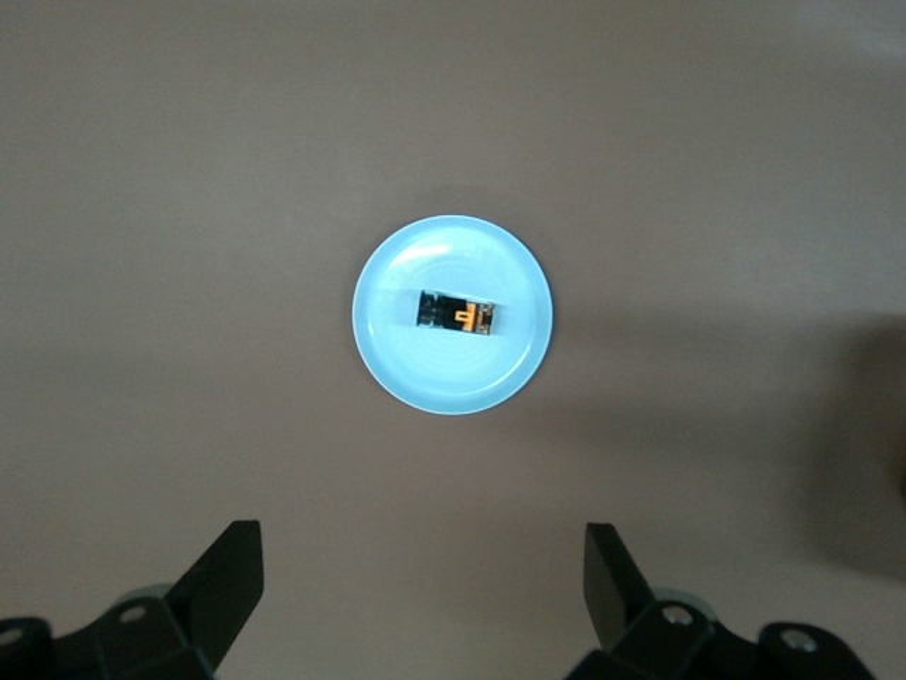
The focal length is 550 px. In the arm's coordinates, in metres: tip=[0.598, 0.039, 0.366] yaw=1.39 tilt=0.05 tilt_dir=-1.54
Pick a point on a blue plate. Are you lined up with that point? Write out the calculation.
Blue plate: at (445, 371)
Going straight down, the gripper lands at: (467, 372)
Error right in the picture ≈ -0.021 m
Error up in the picture ≈ 0.000 m
Picture right, in the arm's axes = (cos(yaw), sin(yaw)) = (cos(1.39), sin(1.39)) = (0.180, 0.984)
Picture up, in the arm's axes = (-sin(yaw), cos(yaw)) = (-0.984, 0.180)
Move = error right × picture right + error up × picture up = -0.021 × (0.180, 0.984) + 0.000 × (-0.984, 0.180) = (-0.004, -0.021) m
Target = tip + move = (0.598, 0.039) + (-0.004, -0.021) = (0.594, 0.018) m
Length of the move = √((-0.004)² + (-0.021)²) = 0.021 m
Lined up (within 0.02 m)? 0.021 ≥ 0.02, so no
